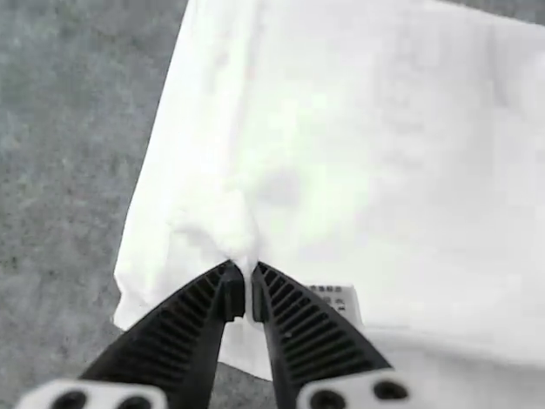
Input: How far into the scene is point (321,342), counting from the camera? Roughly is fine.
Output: 90 millimeters from the camera.
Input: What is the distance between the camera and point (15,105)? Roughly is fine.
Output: Somewhere near 145 millimeters.
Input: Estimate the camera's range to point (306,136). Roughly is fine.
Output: It's roughly 149 millimeters from the lens.
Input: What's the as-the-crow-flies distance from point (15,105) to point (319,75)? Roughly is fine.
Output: They're about 114 millimeters apart.
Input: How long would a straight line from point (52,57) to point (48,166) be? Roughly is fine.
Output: Best guess: 40 millimeters.
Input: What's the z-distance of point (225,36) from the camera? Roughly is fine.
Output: Somewhere near 148 millimeters.
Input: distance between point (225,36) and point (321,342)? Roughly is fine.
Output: 113 millimeters or so.
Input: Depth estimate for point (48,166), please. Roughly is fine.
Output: Point (48,166) sits about 147 millimeters away.
